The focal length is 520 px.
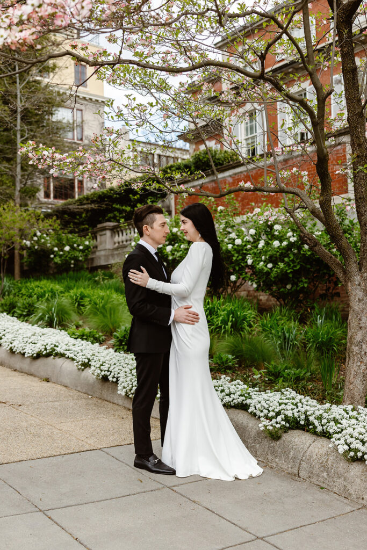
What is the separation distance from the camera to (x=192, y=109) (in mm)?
6355

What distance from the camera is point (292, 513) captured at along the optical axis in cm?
346

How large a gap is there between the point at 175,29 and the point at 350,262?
9.15 feet

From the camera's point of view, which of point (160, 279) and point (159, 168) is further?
point (159, 168)

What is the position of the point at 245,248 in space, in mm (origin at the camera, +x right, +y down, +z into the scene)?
(1137, -485, 9516)

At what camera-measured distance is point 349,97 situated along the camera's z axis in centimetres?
498

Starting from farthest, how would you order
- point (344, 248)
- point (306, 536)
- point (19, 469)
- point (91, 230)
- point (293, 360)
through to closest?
point (91, 230)
point (293, 360)
point (344, 248)
point (19, 469)
point (306, 536)

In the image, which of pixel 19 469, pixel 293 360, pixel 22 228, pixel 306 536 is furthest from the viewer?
pixel 22 228

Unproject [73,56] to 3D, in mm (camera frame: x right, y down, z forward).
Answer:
(-925, -1839, 4383)

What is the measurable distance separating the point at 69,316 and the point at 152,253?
6.10 m

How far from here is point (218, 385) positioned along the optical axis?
5.39 metres

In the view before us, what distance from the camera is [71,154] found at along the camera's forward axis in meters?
6.51

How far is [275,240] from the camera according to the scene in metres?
8.73

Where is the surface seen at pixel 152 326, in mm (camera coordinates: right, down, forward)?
(-255, 424, 4270)

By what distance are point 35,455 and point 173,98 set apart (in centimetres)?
415

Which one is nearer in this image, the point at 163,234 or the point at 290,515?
the point at 290,515

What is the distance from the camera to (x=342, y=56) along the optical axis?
4.98 m

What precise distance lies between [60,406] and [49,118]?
16401 mm

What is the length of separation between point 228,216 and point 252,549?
794 cm

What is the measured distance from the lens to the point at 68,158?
256 inches

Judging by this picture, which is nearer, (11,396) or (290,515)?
(290,515)

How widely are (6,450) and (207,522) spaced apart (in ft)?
7.09

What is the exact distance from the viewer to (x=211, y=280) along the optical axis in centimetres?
464
